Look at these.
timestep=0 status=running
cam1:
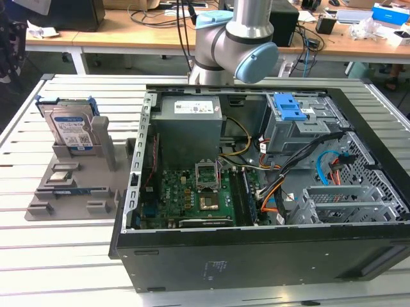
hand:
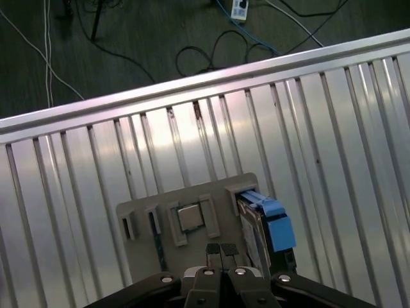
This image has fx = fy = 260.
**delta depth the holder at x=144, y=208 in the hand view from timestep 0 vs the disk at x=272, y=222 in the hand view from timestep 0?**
14.6 cm

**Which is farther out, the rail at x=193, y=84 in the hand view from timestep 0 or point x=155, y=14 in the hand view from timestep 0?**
point x=155, y=14 in the hand view from timestep 0

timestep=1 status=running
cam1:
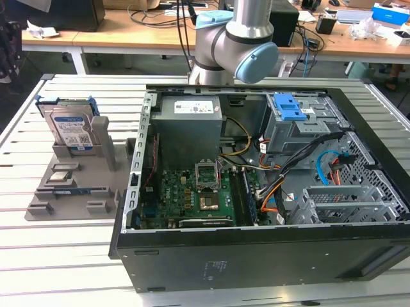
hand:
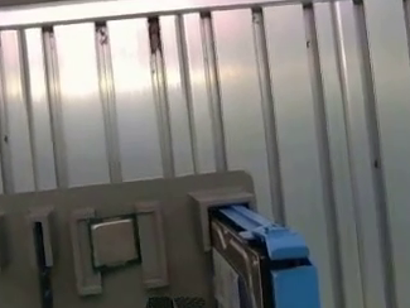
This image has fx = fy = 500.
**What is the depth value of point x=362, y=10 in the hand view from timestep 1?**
40.3 cm

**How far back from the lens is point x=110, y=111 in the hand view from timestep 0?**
37.3 cm

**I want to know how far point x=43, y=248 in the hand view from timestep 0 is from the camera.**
36.3 cm

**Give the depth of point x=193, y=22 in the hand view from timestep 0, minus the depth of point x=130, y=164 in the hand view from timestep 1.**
86.8 cm

